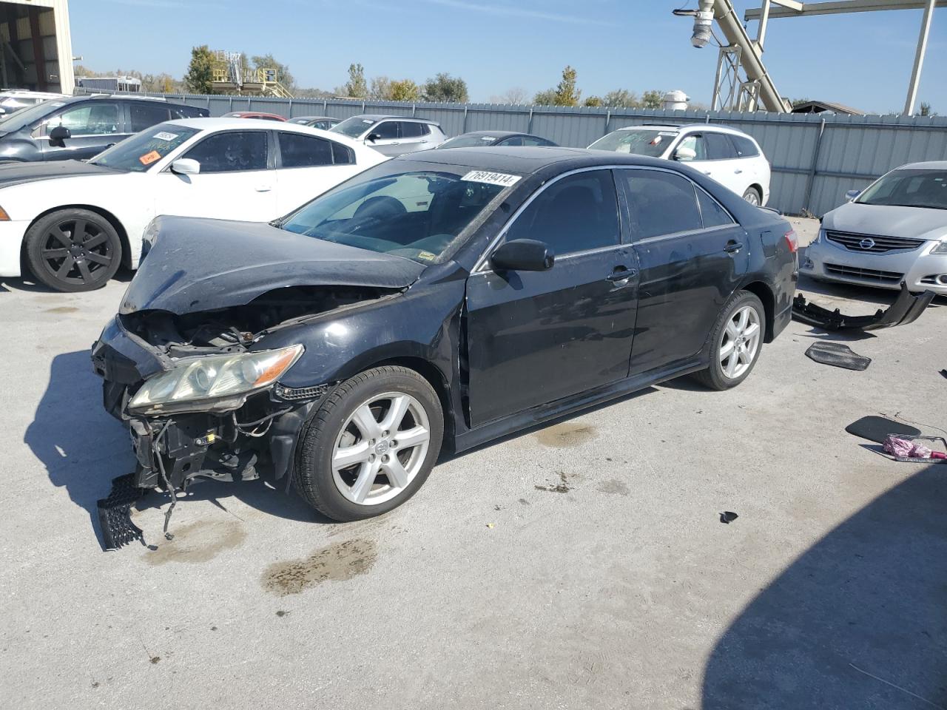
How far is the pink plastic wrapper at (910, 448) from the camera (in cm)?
463.3
